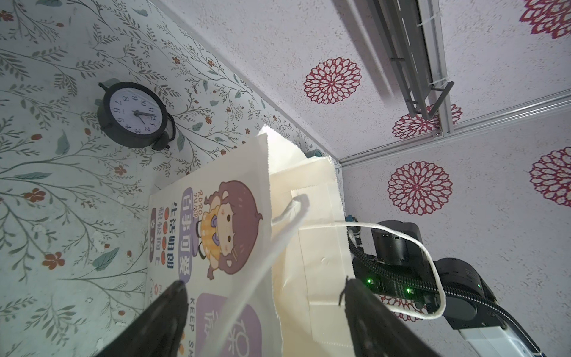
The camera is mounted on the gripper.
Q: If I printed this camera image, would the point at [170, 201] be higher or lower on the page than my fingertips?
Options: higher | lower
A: higher
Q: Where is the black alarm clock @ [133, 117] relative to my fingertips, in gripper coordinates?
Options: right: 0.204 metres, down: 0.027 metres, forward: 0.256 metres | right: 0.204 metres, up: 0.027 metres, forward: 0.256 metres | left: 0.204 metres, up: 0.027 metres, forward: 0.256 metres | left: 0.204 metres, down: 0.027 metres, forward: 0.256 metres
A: left: 0.204 metres, up: 0.027 metres, forward: 0.256 metres
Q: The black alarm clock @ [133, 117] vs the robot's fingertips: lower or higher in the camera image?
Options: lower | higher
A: higher
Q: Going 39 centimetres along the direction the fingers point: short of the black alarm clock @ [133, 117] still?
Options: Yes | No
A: No
